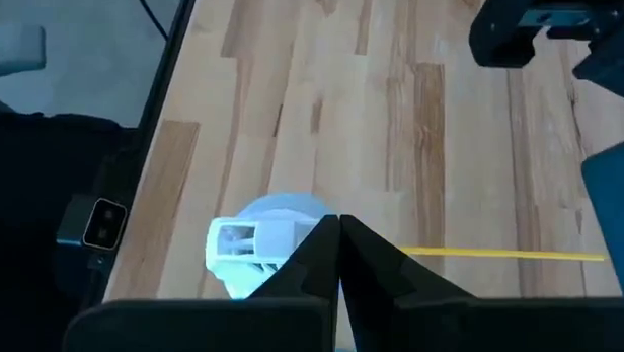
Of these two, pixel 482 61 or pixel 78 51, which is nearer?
pixel 482 61

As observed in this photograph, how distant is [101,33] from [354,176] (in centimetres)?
153.1

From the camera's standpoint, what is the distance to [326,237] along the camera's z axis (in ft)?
0.27

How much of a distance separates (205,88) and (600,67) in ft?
1.17

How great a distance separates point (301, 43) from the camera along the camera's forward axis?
0.41 meters

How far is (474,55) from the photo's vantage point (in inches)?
6.90

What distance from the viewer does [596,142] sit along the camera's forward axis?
0.34 meters

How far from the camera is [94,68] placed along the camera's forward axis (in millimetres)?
1319

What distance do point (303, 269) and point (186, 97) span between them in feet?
1.21

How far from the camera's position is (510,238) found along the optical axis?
0.32 metres

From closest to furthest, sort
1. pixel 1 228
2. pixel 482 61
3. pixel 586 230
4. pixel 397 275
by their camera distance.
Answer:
pixel 397 275 → pixel 482 61 → pixel 586 230 → pixel 1 228

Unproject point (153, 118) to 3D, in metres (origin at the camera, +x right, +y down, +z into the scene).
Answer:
(-0.185, -0.067, 0.380)

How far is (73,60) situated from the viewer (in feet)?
4.39

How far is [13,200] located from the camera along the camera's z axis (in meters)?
0.49

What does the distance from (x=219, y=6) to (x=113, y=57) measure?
1.17 meters

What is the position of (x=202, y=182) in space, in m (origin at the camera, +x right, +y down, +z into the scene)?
(-0.117, 0.006, 0.350)

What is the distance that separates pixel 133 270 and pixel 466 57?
0.43 metres

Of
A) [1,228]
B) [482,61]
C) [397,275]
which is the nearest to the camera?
[397,275]

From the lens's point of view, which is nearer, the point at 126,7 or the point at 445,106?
the point at 445,106

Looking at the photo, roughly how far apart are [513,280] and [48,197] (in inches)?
24.36

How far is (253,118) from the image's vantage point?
0.37 metres

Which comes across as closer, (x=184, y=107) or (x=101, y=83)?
(x=184, y=107)

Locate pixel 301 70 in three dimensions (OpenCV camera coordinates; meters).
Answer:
(-0.013, -0.126, 0.391)
